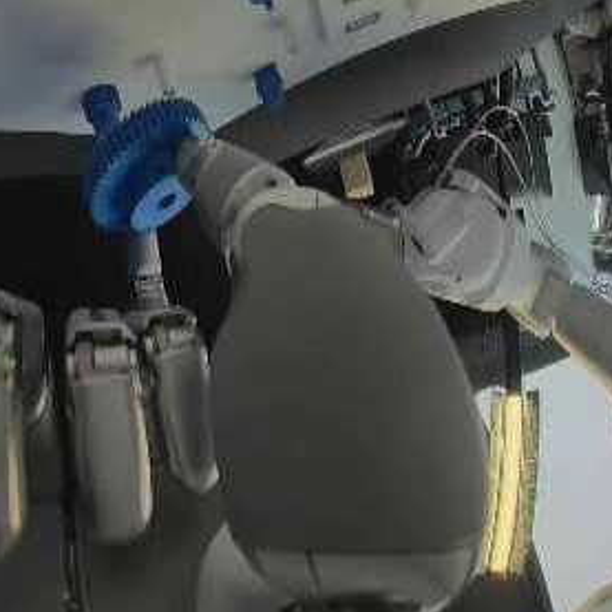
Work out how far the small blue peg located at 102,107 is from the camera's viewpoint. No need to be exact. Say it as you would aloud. Twelve centimetres.
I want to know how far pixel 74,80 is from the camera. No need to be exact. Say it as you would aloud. Ten centimetres.
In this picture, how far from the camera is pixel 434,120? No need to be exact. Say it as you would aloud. One hundred thirteen centimetres.
